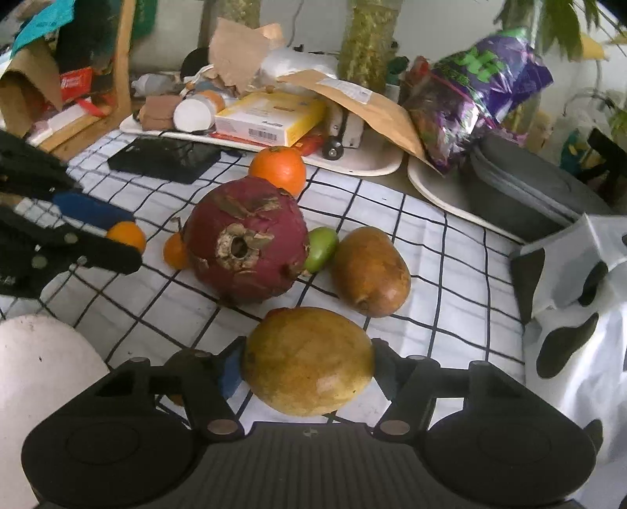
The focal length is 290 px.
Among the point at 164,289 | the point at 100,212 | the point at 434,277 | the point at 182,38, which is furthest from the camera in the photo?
the point at 182,38

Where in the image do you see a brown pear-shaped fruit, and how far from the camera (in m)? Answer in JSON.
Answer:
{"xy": [370, 272], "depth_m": 0.173}

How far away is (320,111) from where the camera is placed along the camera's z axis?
1.123 feet

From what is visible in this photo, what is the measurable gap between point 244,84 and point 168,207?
221mm

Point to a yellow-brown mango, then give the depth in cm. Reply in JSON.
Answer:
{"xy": [308, 360], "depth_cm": 11.0}

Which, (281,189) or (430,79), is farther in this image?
(430,79)

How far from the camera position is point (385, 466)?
4.4 centimetres

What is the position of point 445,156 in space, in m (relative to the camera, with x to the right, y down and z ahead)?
(0.148, -0.127, 0.278)

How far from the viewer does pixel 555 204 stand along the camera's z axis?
19.1 centimetres

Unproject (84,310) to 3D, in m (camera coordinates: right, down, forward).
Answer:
(-0.170, 0.028, 0.173)

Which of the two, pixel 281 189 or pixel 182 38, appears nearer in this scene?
pixel 281 189

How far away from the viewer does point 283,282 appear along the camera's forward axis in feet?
0.55

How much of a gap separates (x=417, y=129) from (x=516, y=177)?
13.8cm

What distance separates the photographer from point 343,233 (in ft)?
0.80

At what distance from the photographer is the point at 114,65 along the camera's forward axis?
523 mm

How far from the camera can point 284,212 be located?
6.08 inches

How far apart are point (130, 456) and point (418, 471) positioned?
54mm

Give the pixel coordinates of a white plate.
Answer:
(35, 364)

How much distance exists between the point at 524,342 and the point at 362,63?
0.39m

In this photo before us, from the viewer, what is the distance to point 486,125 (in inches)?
10.09
